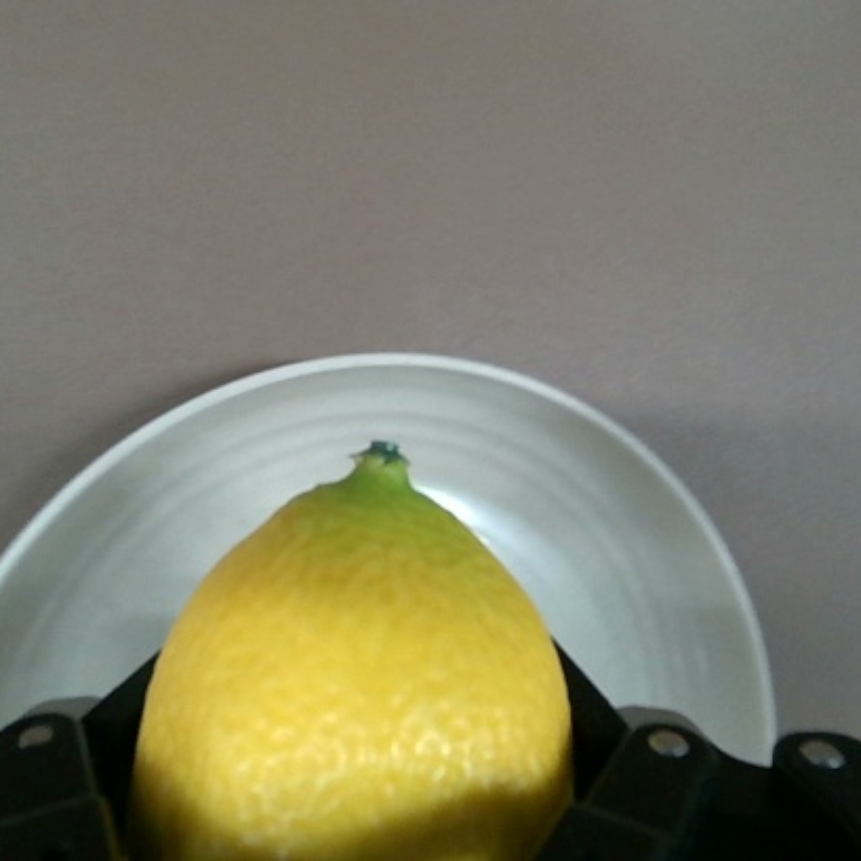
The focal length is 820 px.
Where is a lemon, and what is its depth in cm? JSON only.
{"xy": [361, 702], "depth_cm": 9.4}
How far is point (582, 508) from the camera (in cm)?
20.5
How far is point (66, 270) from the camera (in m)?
0.19
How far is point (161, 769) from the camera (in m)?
0.10
